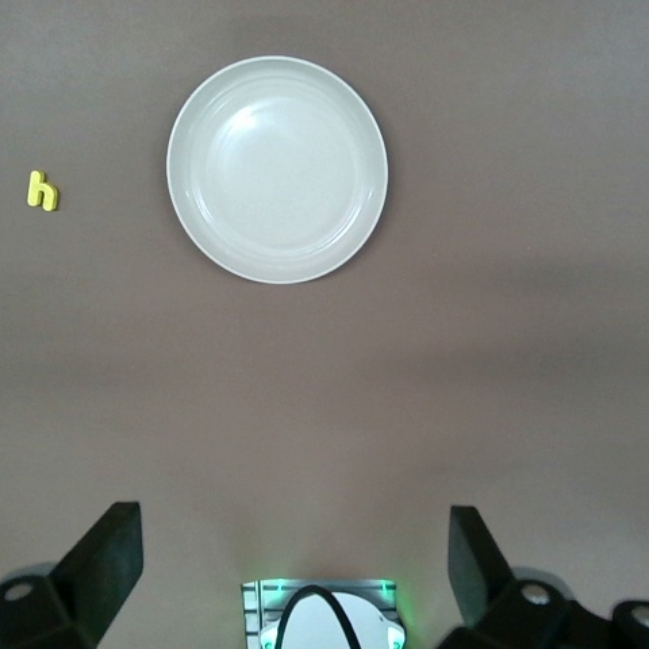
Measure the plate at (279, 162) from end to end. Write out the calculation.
Real size ≈ 19.8 cm
Edges: (277, 57), (277, 283)
Size in the image = 283 − 57 = 226 px
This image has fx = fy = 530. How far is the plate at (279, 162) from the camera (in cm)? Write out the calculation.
Distance = focal length × real size / size in the image = 530 × 19.8 / 226 = 46.4 cm
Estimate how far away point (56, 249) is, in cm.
51.5
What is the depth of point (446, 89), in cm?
47.1
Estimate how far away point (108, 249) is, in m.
0.516
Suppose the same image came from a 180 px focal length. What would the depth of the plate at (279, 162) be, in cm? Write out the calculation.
Distance = focal length × real size / size in the image = 180 × 19.8 / 226 = 15.8 cm
